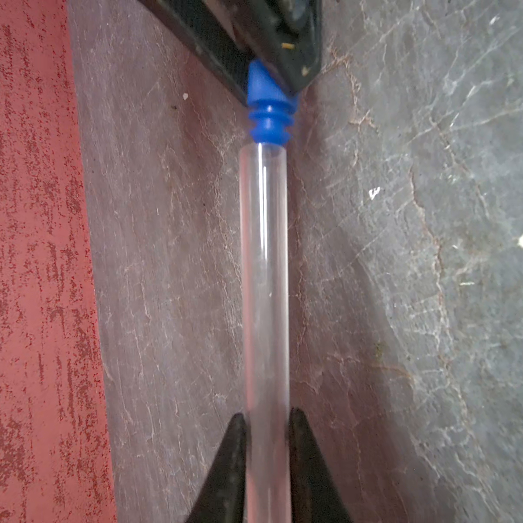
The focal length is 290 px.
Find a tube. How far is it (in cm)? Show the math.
Location: (263, 220)
Opposite edges: (243, 333), (288, 332)
Size in the image = sqrt((288 - 243)^2 + (333 - 332)^2) = 45 px
Actual size ≈ 1.4 cm
Depth = focal length * actual size / size in the image = 290 * 1.4 / 45 = 9.0 cm
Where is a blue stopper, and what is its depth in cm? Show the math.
Location: (272, 106)
Opposite edges: (247, 101), (297, 104)
Size in the image = sqrt((297 - 247)^2 + (104 - 101)^2) = 50 px
Actual size ≈ 1.5 cm
Depth = focal length * actual size / size in the image = 290 * 1.5 / 50 = 8.7 cm
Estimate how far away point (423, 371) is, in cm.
12.4
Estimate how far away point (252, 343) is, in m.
0.091
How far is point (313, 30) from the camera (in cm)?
7.9
